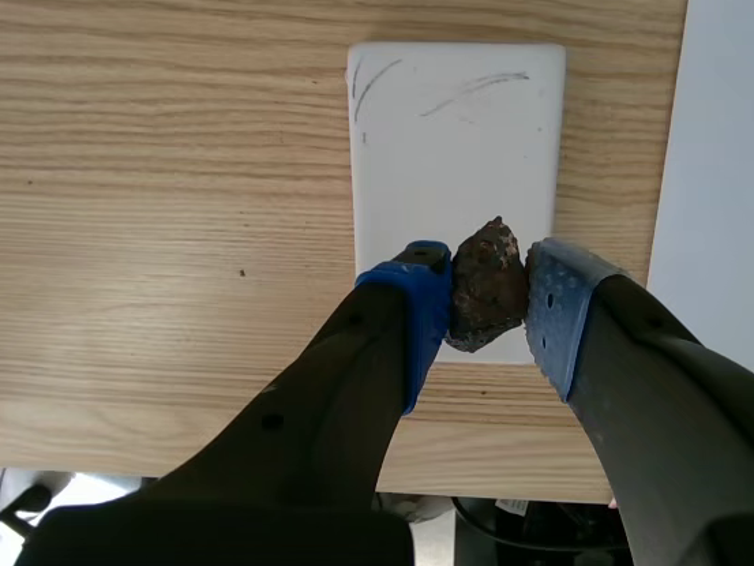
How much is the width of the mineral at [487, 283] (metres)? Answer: 0.019 metres
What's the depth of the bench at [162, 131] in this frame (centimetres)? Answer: 17.0 centimetres
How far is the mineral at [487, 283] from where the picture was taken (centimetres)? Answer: 13.2 centimetres
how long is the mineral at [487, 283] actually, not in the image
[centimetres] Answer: 3.3 centimetres
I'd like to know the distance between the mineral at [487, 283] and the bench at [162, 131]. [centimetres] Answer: 11.7 centimetres
